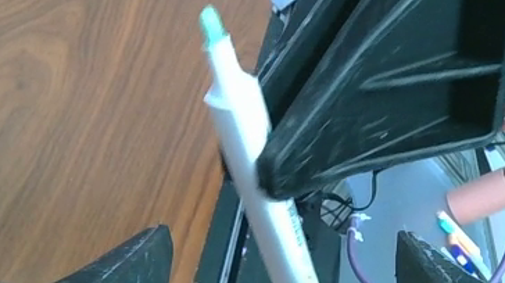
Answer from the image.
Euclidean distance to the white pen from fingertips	1.7 inches.
